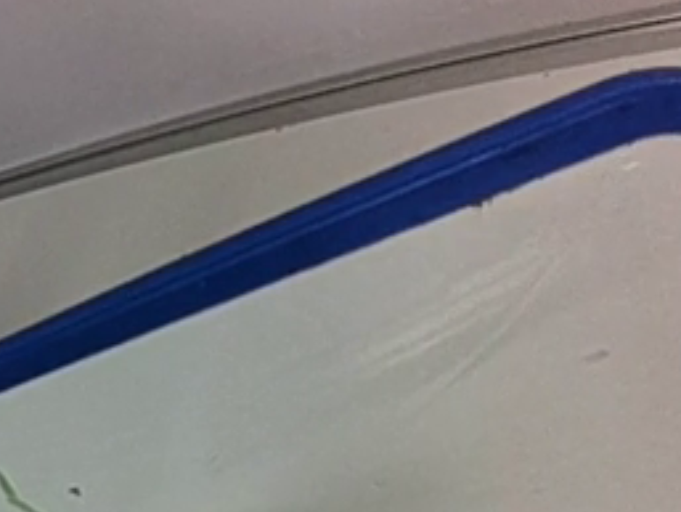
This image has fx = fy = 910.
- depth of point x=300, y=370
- The depth is 11.0 cm.
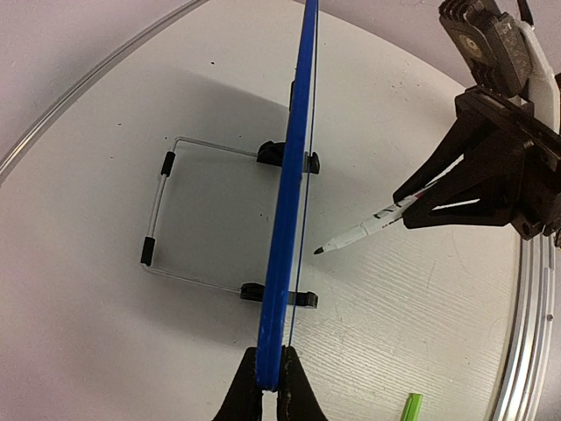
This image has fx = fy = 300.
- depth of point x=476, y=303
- The depth is 31.1 cm.
